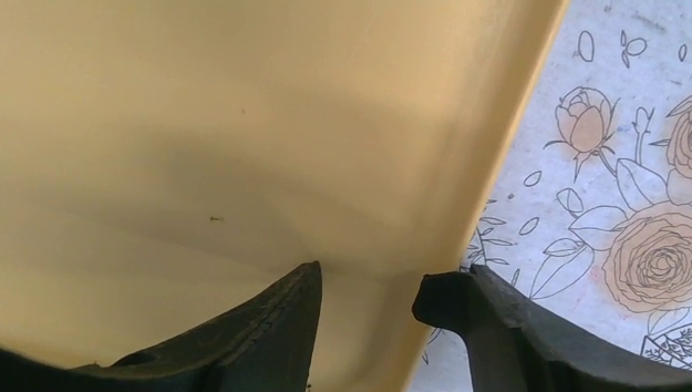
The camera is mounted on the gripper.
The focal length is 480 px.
<question>Give the depth of the spot at (548, 138) relative to the camera. Report lengths in mm. Digits only.</question>
<answer>135</answer>
<question>Give the depth of the spot at (581, 279) relative to the camera. Report lengths in mm. Digits only.</question>
<answer>149</answer>
<question>Give the depth of the yellow tray at (199, 111) relative to the camera. Report lengths in mm. Digits only.</question>
<answer>140</answer>
<question>Give the depth of the spot at (671, 38) relative to the camera. Report lengths in mm. Digits only.</question>
<answer>123</answer>
<question>Give the depth of the spot at (115, 268) relative to the camera. Report lengths in mm. Digits only.</question>
<answer>158</answer>
<question>Give the depth of the spot at (13, 301) relative to the camera. Report lengths in mm. Digits only.</question>
<answer>165</answer>
<question>How far from the camera would you say the spot at (523, 285) is? Report lengths in mm. Digits only.</question>
<answer>151</answer>
<question>how far the spot at (671, 38) from the spot at (115, 268)
Report lengths in mm. Digits only.</question>
<answer>179</answer>
